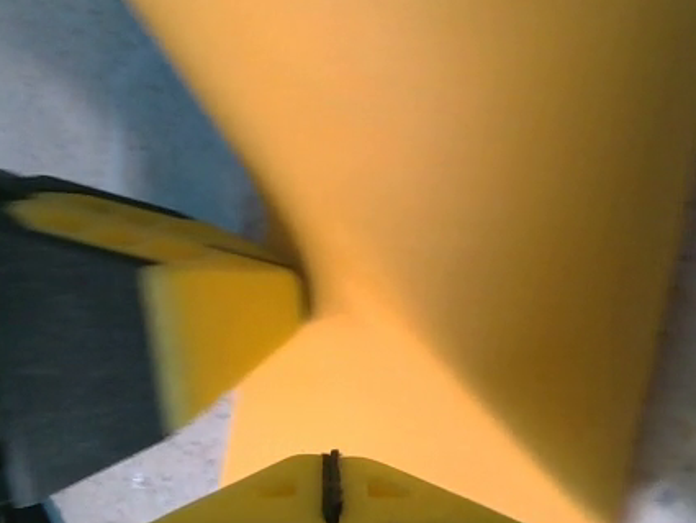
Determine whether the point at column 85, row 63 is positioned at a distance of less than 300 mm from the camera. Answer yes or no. Yes.
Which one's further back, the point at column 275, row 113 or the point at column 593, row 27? point at column 275, row 113
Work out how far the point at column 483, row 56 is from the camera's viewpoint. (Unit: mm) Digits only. 100
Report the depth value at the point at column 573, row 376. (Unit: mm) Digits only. 101
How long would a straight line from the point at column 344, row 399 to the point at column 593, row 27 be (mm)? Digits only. 92
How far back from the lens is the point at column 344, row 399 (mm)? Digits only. 146
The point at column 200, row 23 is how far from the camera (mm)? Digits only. 159
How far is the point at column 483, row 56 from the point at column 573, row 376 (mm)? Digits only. 52
